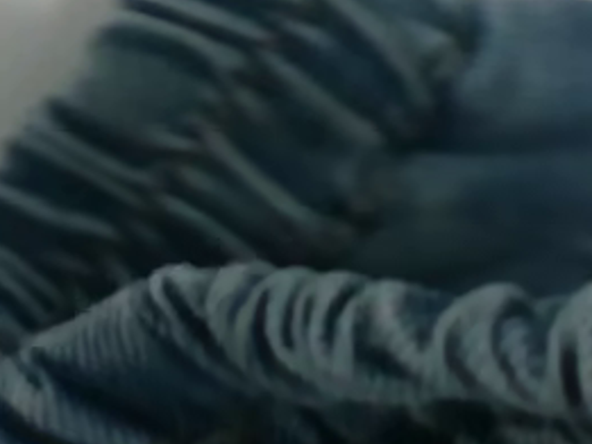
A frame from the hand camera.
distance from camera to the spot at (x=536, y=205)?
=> ~18.6 centimetres
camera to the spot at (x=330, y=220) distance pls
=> ~18.3 centimetres
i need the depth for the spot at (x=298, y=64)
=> ~18.1 centimetres
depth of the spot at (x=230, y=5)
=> ~18.2 centimetres
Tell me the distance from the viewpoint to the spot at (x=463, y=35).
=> ~18.8 centimetres
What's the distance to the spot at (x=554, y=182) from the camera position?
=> ~18.6 centimetres
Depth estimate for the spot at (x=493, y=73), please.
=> ~18.8 centimetres
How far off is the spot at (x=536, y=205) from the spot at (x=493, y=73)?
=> ~1.9 centimetres
